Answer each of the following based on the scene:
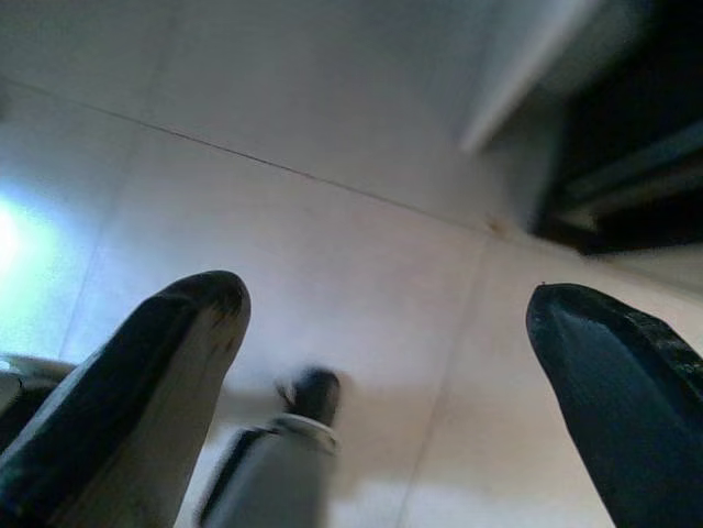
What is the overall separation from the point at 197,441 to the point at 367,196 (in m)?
0.592

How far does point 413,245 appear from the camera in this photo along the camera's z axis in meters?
0.658

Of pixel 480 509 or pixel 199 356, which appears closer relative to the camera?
pixel 199 356

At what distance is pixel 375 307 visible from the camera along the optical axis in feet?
2.161

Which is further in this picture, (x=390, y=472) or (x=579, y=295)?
(x=390, y=472)

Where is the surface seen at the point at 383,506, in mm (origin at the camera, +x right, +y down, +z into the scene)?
(47, 360, 645)

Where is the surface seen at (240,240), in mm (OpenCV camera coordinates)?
(-168, -28, 669)

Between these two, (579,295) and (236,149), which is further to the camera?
(236,149)

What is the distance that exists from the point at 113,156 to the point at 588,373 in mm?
740

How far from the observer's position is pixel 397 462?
0.652m

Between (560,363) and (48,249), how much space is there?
774 mm

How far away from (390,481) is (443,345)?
8.31 inches

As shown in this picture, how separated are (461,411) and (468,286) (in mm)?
183

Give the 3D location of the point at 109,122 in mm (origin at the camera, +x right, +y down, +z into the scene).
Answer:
(-370, -207, 676)

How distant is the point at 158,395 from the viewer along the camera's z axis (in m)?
0.062

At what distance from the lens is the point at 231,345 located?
9.8 cm

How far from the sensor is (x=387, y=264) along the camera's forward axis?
0.659 m

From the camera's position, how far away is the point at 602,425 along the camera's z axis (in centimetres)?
7.7

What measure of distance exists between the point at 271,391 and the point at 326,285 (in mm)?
175

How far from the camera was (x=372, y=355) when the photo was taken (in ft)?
2.155

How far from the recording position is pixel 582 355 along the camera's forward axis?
0.080m
